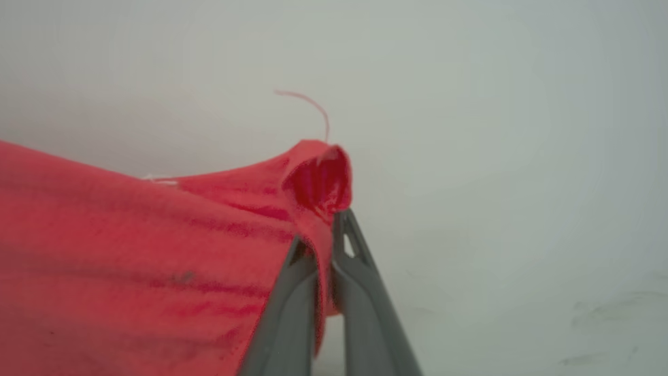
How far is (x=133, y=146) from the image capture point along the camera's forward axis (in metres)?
0.261

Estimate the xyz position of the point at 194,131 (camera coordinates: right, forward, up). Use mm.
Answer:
(-108, 256, 44)

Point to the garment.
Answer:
(96, 273)

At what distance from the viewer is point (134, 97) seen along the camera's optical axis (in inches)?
9.54

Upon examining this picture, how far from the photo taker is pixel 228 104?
24.6cm

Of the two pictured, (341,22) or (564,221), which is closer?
(341,22)

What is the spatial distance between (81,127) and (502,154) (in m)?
0.333

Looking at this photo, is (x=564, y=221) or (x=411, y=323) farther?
(x=411, y=323)

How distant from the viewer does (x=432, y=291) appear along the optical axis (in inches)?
13.55

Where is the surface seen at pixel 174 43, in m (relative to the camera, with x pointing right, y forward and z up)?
(-0.109, 0.225, 0.099)

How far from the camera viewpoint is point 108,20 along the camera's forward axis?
216mm

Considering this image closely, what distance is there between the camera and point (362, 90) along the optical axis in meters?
0.243

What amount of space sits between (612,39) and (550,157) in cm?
8.9

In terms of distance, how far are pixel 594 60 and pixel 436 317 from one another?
27.7 centimetres

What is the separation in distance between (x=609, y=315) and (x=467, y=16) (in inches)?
14.50

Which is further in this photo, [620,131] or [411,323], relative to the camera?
[411,323]

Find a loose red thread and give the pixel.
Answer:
[326, 118]

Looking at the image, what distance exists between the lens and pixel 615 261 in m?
0.323

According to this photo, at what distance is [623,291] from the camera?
1.133ft
